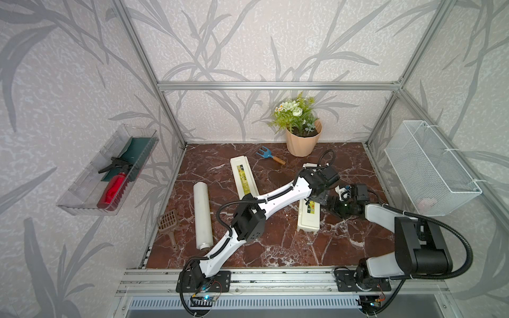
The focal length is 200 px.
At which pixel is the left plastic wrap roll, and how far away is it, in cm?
(202, 214), 88.3 cm
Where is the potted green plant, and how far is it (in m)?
(303, 134), 1.111 m
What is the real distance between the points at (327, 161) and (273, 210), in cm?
67.7
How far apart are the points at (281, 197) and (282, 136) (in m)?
0.72
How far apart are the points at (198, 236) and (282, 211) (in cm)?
38.7
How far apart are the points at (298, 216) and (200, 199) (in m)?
0.47
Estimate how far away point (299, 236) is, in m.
0.87
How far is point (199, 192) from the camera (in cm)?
95.4
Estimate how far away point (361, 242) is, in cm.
84.9
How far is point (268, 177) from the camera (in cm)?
106.2
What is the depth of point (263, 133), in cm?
122.6
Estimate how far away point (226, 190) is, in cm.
101.6
